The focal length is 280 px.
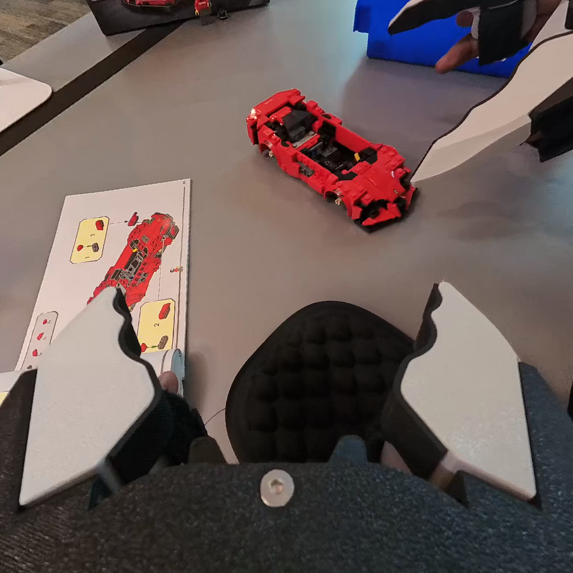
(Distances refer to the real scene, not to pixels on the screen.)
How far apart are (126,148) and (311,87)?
225 mm

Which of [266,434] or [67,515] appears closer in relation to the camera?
[67,515]

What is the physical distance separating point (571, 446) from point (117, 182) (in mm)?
354

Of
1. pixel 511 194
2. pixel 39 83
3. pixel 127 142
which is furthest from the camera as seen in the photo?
pixel 39 83

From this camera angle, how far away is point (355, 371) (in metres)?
0.173

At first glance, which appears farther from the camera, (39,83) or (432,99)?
(39,83)

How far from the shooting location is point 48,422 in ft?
0.205

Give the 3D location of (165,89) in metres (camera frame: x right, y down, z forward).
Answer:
(-0.155, -0.249, 0.360)

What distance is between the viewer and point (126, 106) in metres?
0.348

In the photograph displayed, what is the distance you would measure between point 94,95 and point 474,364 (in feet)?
1.623

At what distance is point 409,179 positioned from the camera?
0.267m

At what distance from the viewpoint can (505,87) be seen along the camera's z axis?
146 millimetres

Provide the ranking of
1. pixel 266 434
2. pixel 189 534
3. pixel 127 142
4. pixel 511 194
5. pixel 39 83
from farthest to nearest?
1. pixel 39 83
2. pixel 127 142
3. pixel 511 194
4. pixel 266 434
5. pixel 189 534

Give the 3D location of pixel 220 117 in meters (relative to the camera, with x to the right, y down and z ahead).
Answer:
(-0.076, -0.193, 0.327)

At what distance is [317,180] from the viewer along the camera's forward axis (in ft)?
0.813

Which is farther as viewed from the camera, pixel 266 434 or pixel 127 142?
pixel 127 142

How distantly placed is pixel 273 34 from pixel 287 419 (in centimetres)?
49.6

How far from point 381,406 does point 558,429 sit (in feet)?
0.350

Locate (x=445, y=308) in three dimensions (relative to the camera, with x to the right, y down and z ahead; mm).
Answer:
(54, 8, 100)

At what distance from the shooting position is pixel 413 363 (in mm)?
78

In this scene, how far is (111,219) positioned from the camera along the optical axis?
0.870ft

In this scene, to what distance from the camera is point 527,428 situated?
63mm

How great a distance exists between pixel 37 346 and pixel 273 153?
0.252 metres
